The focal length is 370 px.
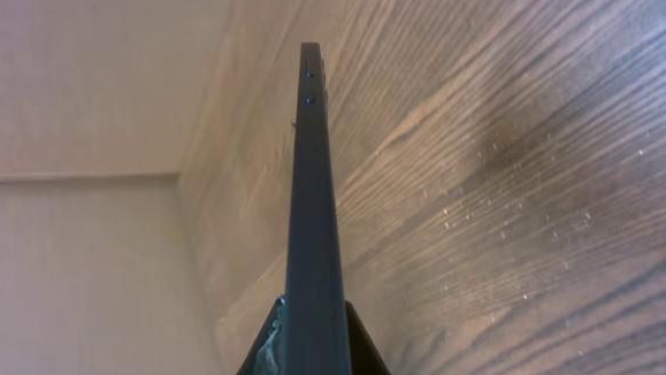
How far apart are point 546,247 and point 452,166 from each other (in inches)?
3.37

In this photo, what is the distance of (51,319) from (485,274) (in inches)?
33.50

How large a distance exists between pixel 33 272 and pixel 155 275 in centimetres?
23.5

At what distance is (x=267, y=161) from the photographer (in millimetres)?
535

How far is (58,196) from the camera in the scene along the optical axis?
2.730ft

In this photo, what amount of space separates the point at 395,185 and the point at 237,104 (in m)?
0.365

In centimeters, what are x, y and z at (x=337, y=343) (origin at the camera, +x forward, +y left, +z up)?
(6.3, -0.1, -2.6)

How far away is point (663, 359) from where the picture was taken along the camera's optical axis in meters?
0.196

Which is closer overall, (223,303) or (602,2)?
(602,2)

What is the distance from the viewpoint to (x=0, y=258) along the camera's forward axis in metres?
0.743

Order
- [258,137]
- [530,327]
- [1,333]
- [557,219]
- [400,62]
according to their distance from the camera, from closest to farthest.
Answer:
[557,219]
[530,327]
[400,62]
[258,137]
[1,333]

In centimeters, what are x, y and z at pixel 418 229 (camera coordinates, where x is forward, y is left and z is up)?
(32.1, -7.3, -3.6)

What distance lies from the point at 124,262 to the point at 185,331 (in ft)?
0.692

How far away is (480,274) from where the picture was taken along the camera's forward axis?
0.277 metres

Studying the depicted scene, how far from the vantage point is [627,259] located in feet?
0.666

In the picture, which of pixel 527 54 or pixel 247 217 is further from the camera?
pixel 247 217

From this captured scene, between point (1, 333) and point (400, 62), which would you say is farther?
point (1, 333)

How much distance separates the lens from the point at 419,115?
0.307 meters

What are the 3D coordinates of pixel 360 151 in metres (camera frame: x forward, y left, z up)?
(0.371, -0.027, 0.036)

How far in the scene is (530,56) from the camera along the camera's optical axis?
23.2 cm

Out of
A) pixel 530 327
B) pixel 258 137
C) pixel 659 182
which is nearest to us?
pixel 659 182

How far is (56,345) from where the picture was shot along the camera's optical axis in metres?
0.727

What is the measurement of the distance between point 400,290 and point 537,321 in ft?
0.400
